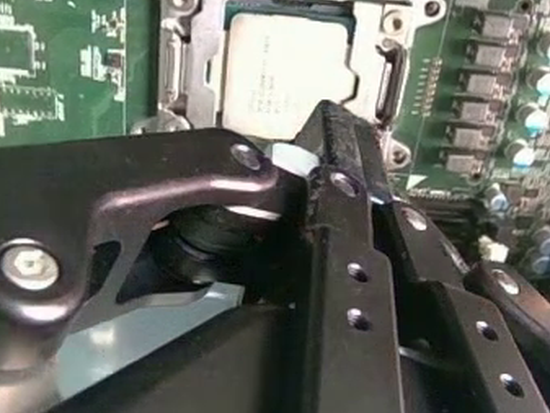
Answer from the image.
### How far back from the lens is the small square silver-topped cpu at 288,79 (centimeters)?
about 21.8 centimetres

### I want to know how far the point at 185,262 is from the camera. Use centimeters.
about 10.9 centimetres

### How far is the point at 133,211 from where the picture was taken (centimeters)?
about 9.1 centimetres

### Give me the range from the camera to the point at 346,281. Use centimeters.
about 8.9 centimetres

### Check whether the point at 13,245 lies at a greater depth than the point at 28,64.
no

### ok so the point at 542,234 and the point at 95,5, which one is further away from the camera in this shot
the point at 542,234

